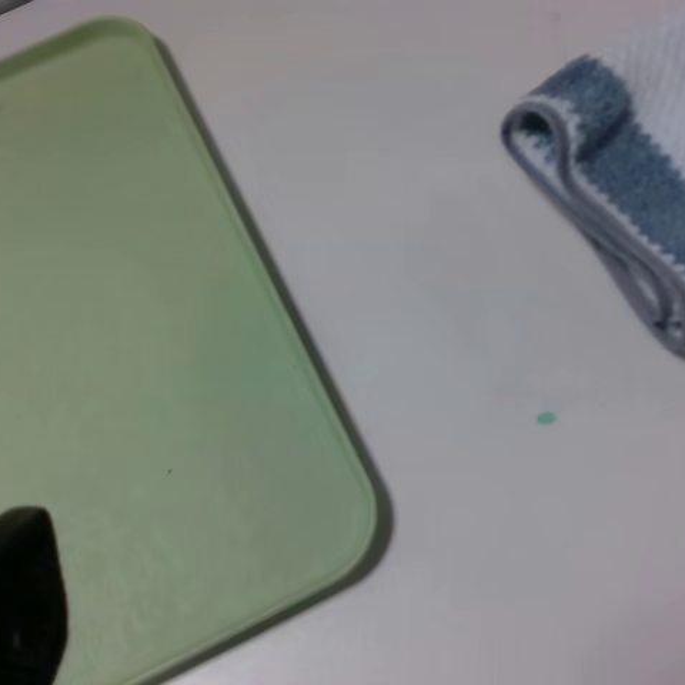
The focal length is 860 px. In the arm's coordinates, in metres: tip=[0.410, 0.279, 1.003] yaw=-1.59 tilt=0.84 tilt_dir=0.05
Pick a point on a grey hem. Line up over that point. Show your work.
Grey hem: pixel (598, 241)
Spot straight below the gripper: (442, 684)
Offset right in the image ≈ 0.084 m
Offset up in the image ≈ 0.200 m
Image right, in the arm's axes = (cos(yaw), sin(yaw)) = (cos(-1.59), sin(-1.59)) = (-0.019, -1.000)
Image up, in the arm's axes = (-sin(yaw), cos(yaw)) = (1.000, -0.019)
Move = offset right · image right + offset up · image up = 0.084 · (-0.019, -1.000) + 0.200 · (1.000, -0.019) = (0.198, -0.088) m
Target = tip + move = (0.410, 0.279) + (0.198, -0.088) = (0.608, 0.191) m
Distance to move = √(0.198² + (-0.088)²) = 0.217 m
Already lined up (within 0.02 m)? 0.217 ≥ 0.02, so no
